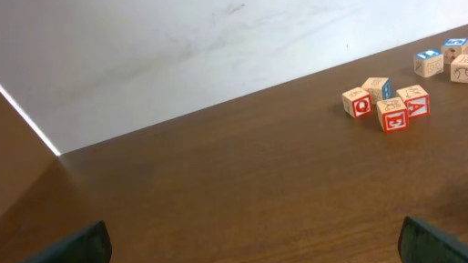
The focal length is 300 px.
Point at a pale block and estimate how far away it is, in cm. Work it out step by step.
Pixel: (412, 94)
Opposite edges: (411, 87), (416, 115)
Span in pixels = sqrt((416 - 411)^2 + (115 - 87)^2) = 28 px
Real span: about 3.8 cm
Depth = focal length * real span / span in pixels = 300 * 3.8 / 28 = 40.7 cm
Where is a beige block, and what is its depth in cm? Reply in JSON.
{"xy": [467, 66], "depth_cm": 39.5}
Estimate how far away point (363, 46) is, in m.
0.580
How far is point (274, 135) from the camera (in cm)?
46.4
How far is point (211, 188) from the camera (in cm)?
40.3
